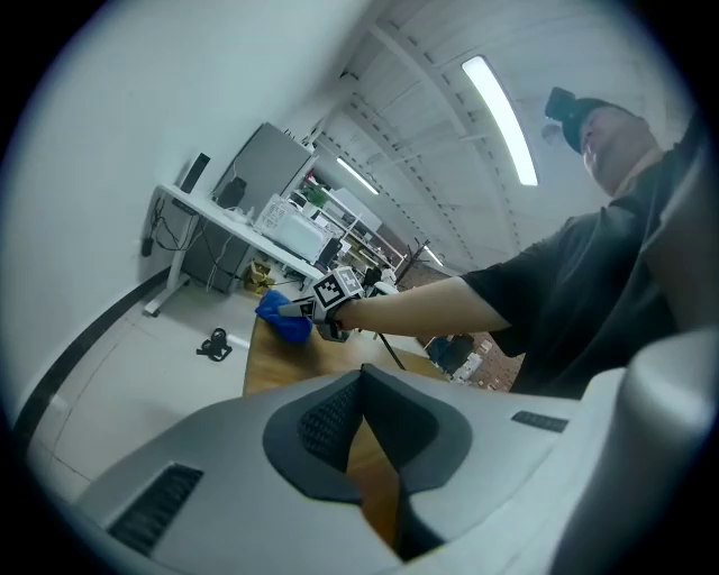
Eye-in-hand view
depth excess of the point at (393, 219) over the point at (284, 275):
2.0 metres.
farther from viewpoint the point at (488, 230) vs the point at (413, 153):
The point at (488, 230).
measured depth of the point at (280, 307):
0.4 metres.
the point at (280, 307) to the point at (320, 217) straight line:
3.5 metres.
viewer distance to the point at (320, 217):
3.4 metres.
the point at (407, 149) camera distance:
2.3 metres.
